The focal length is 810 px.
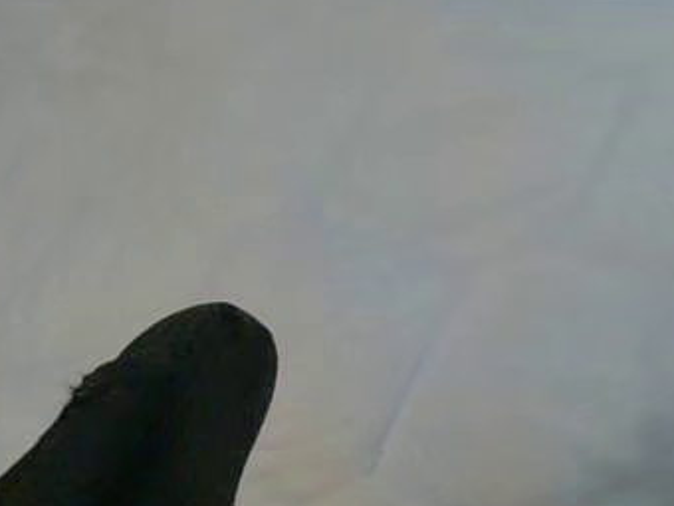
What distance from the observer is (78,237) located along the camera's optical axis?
1.466 ft

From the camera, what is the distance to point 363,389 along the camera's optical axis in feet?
1.012

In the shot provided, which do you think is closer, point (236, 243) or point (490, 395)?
point (490, 395)

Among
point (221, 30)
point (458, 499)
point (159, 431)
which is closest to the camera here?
point (159, 431)

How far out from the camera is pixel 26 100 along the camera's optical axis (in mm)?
567

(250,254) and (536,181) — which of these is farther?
(250,254)

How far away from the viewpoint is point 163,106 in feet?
1.586

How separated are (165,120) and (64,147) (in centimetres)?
7.3

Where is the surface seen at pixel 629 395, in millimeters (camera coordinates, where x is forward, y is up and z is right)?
(266, -49, 100)

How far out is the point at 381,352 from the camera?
0.313m

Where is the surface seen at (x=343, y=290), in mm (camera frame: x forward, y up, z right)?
(338, -16, 4)

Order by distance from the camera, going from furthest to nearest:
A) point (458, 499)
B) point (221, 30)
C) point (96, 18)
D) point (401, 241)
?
point (96, 18)
point (221, 30)
point (401, 241)
point (458, 499)

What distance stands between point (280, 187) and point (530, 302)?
148 millimetres

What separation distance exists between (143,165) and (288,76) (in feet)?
0.300

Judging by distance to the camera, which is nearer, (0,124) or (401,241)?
(401,241)

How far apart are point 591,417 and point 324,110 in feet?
0.696

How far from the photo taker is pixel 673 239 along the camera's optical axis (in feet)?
0.918

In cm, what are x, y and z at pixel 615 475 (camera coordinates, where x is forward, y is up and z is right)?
(26.4, -7.6, 9.5)

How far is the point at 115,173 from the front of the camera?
0.465 m

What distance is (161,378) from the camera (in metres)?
0.083

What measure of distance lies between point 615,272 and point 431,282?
0.072 metres

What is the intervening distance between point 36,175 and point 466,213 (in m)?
0.286

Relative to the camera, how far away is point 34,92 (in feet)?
1.868
